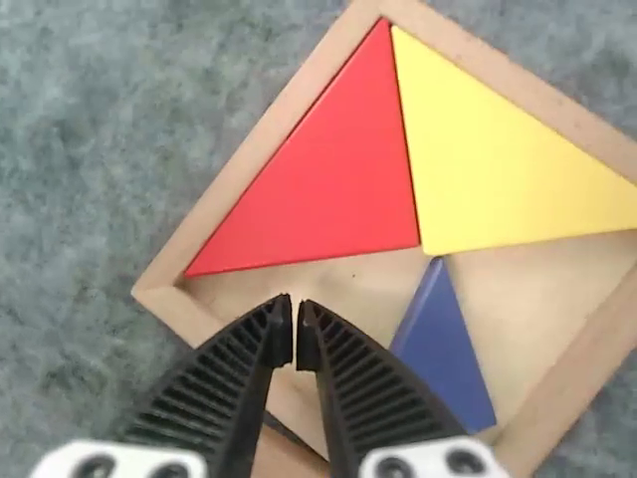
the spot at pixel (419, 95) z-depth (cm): 13.5
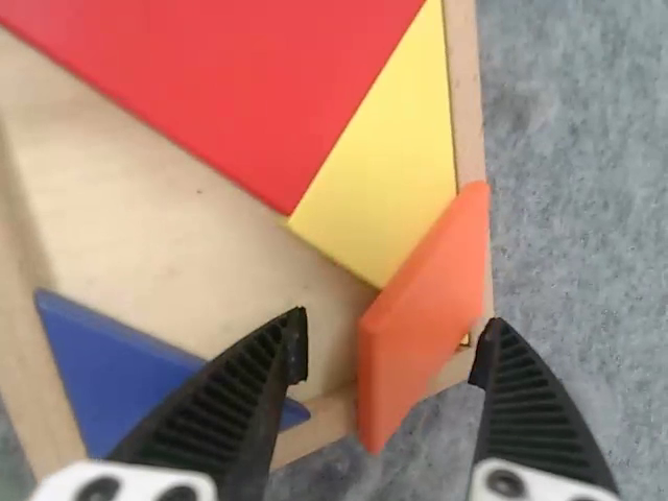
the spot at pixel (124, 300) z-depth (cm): 10.8
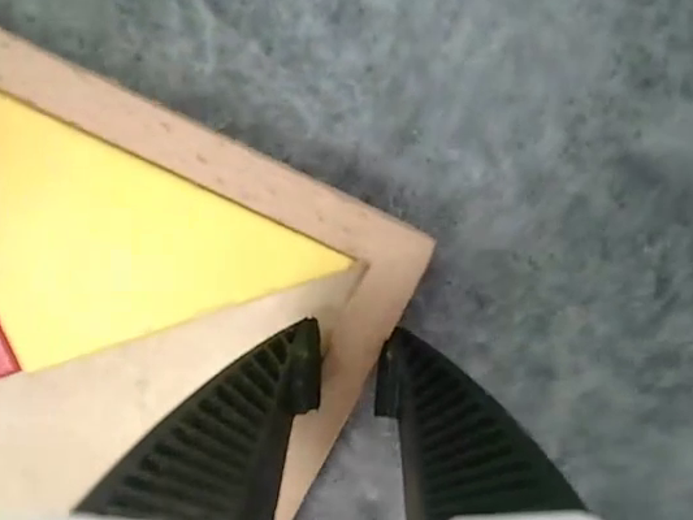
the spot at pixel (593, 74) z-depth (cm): 12.7
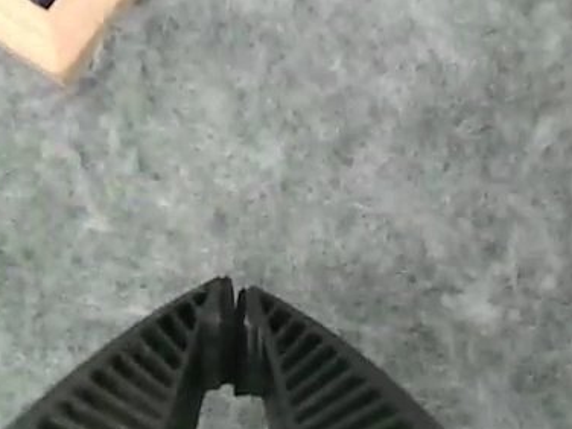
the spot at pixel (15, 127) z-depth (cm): 13.3
